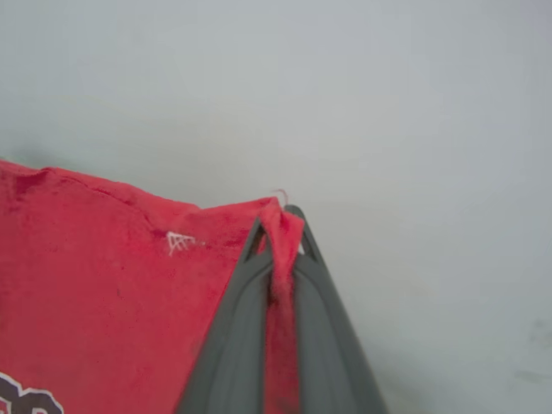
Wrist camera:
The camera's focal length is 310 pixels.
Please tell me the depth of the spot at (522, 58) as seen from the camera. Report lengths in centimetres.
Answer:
29.6
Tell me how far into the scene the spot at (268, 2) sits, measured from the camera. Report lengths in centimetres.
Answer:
37.0
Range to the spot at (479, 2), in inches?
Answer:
11.4
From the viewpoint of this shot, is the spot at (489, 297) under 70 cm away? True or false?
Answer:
True.
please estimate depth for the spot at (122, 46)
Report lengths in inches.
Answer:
19.2
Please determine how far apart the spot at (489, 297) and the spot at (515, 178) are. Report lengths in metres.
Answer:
0.181
